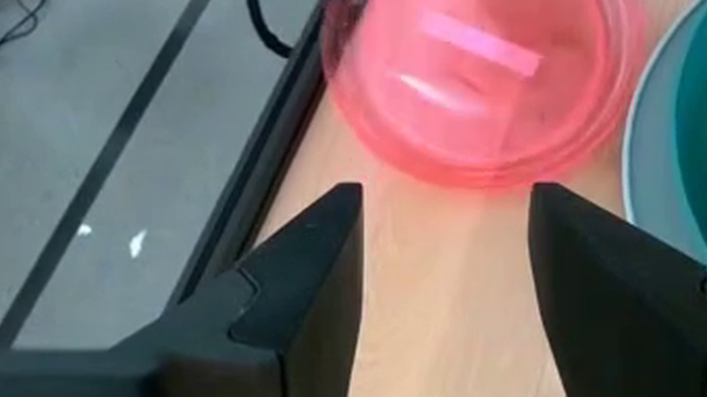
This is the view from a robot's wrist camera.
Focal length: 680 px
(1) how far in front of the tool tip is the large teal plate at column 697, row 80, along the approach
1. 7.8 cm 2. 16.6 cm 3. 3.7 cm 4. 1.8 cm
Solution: 2.
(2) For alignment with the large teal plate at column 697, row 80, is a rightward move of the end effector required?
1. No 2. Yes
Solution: 2.
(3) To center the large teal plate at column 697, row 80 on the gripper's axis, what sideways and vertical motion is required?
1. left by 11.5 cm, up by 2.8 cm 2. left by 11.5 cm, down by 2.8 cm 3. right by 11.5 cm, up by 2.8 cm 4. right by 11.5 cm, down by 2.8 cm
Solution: 4.
